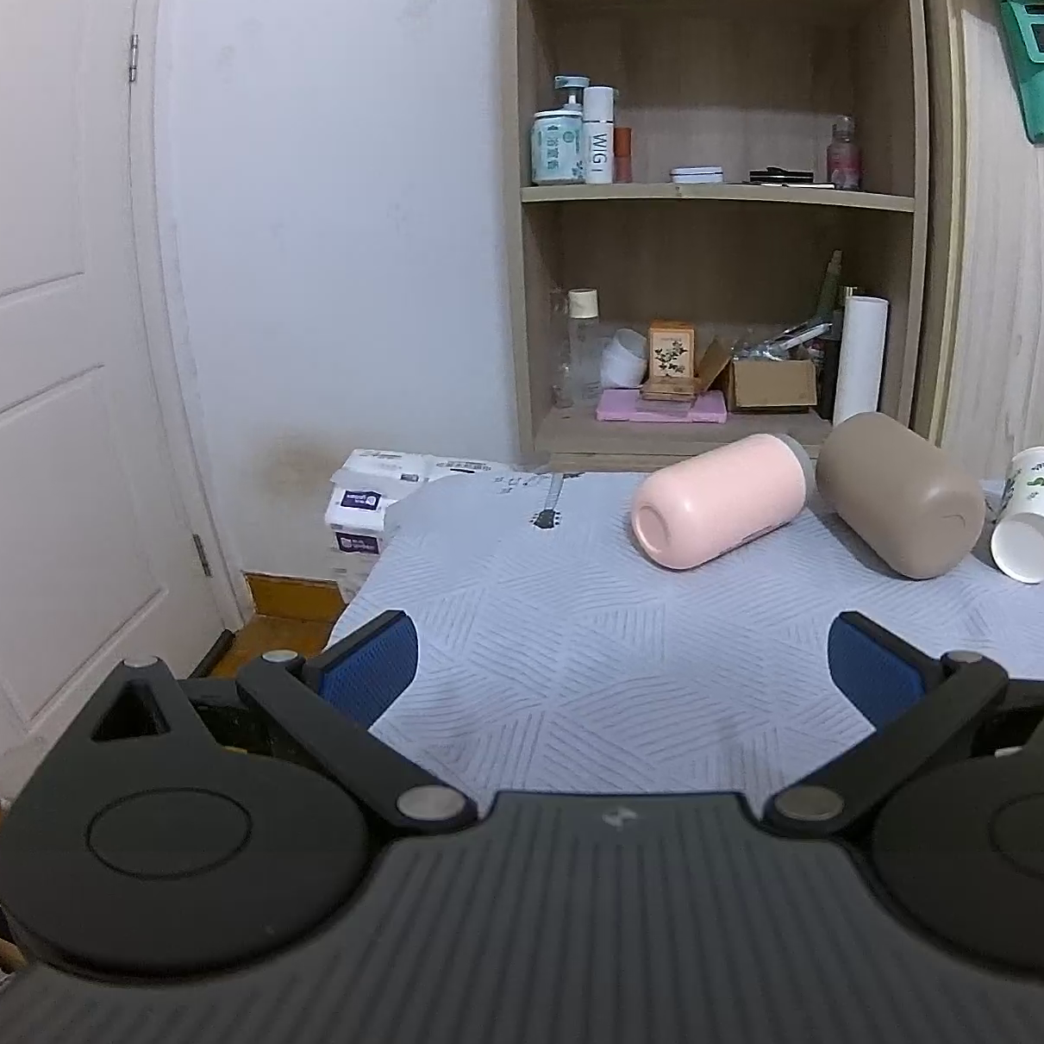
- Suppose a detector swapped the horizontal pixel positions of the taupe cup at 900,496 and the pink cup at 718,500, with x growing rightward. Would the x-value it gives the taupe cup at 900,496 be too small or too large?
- too small
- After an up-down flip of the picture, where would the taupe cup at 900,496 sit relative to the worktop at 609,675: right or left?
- right
